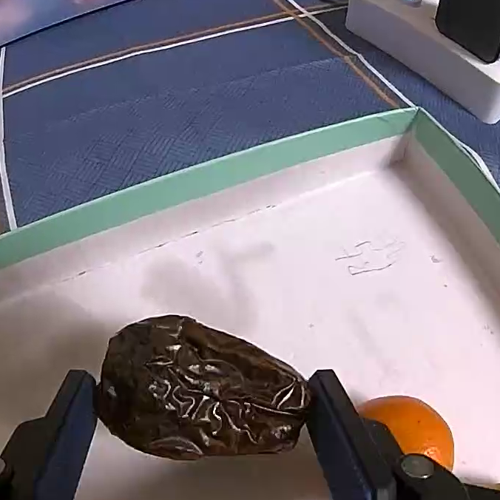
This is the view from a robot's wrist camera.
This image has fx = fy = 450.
The real-world length of the wrinkled dark-brown date-like fruit seen at 184,390 comes to approximately 5.3 cm.
The estimated width of the wrinkled dark-brown date-like fruit seen at 184,390 is 3.3 cm.
